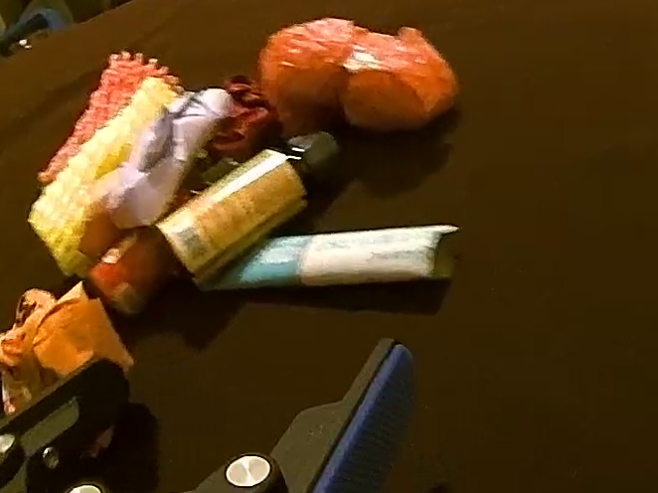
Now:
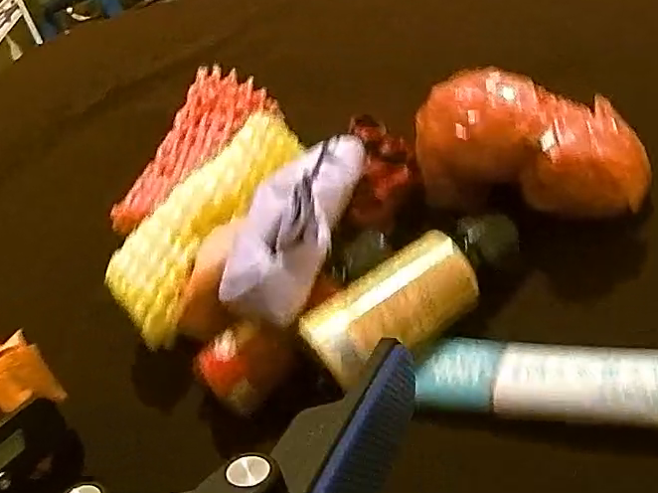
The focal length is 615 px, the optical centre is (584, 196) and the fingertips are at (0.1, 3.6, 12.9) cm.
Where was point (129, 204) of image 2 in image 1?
[52, 168]
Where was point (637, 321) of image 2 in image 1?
[431, 207]
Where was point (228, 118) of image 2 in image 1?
[133, 92]
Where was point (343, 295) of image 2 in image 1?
[192, 201]
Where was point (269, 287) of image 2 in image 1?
[135, 197]
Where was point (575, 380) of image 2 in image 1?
[358, 248]
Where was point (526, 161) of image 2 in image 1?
[342, 83]
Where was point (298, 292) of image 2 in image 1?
[158, 201]
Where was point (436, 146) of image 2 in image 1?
[273, 82]
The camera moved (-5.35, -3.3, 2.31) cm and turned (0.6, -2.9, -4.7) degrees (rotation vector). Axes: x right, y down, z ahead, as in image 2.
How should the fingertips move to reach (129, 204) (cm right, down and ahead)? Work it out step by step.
Same point in image 1: (52, 168)
Lens distortion: too large to triangulate
Depth ~ 18.8 cm
Right of the camera ~ -17.4 cm
Down from the camera ~ 0.3 cm
Offset = (right, down, depth) - fingertips = (-17.4, 0.3, 18.8) - (0.1, 3.6, 12.9) = (-17.5, -3.3, 5.9) cm
Is that point where the fingertips would close? no
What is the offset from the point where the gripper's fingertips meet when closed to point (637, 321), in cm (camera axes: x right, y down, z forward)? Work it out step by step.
Same point in image 1: (431, 207)
Lens distortion: small
Corrected for the turn = (431, 207) rotated by (-0.6, 2.9, 4.7) degrees = (463, 202)
Disparity in x = 463 - 637 = -174 px
Pixels from centre = 463 - 584 = -121 px
Depth = (focal length * move right - pixels from centre * move ahead) / disparity = (615 * (-5.35) - (-121) * 2.31) / (-174) = (-3290.25 - (-279.51)) / (-174) = -3010.74 / (-174) = 17.3 cm
Right of the camera = (x - centre x) * depth / focal length = (637 - 584) * 17.3 / 615 = 1.5 cm
Down from the camera = (y - centre y) * depth / focal length = (321 - 196) * 17.3 / 615 = 3.5 cm
Offset = (right, down, depth) - fingertips = (1.5, 3.5, 17.3) - (0.1, 3.6, 12.9) = (1.4, -0.1, 4.4) cm
Is that point where the fingertips would close? no
